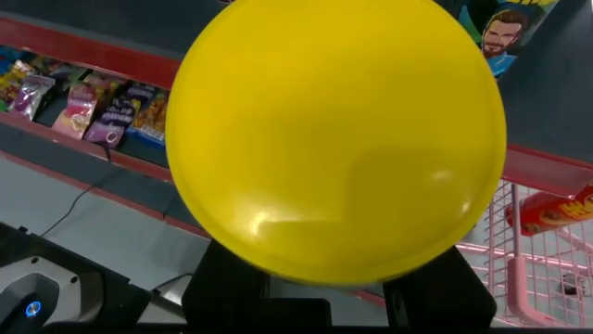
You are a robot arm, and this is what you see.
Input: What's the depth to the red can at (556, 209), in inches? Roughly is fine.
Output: Approximately 19 inches.
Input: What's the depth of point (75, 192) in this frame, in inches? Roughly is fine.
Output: Close to 52 inches.
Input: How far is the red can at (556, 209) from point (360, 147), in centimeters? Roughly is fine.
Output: That's roughly 57 centimeters.
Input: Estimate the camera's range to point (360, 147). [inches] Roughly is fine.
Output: Close to 3 inches.
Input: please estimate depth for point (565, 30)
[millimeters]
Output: It's roughly 347 millimeters from the lens.
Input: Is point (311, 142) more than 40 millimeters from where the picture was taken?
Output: yes
